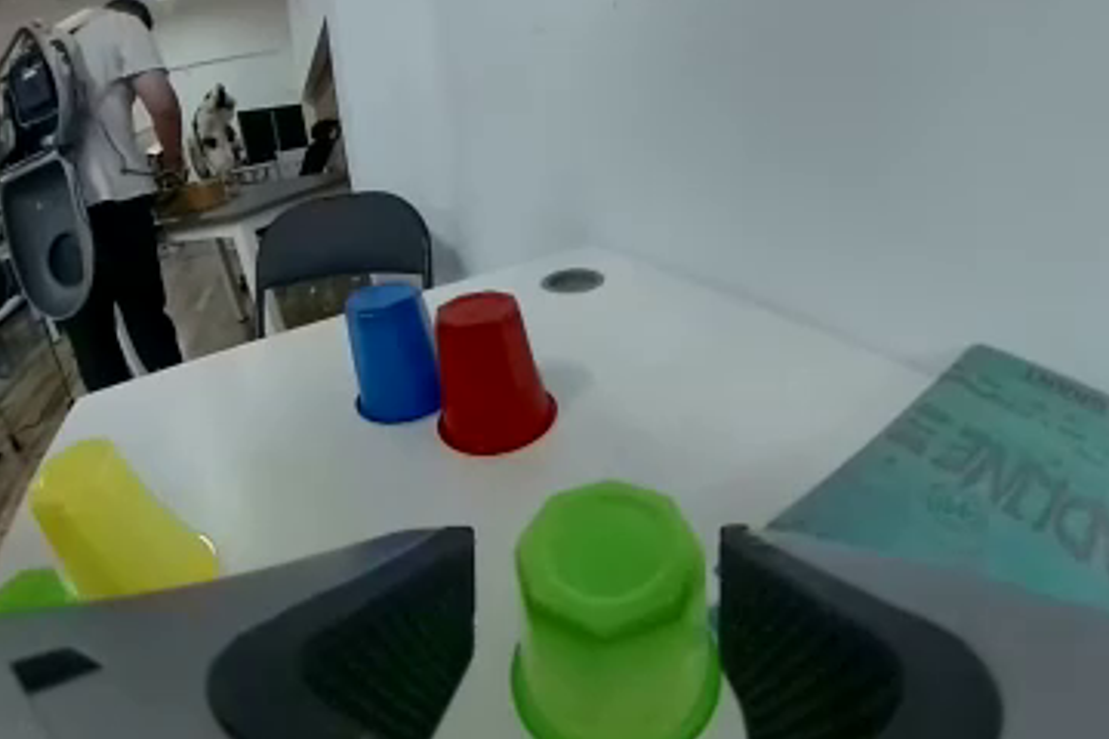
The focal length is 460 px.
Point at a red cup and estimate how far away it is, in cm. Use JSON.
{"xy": [497, 401], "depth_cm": 24.9}
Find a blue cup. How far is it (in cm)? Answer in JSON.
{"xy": [386, 318], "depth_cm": 26.6}
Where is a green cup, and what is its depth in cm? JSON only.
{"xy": [614, 663], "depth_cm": 9.3}
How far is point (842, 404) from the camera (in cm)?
26.9
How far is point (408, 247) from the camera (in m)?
0.99
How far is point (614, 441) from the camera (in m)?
0.26
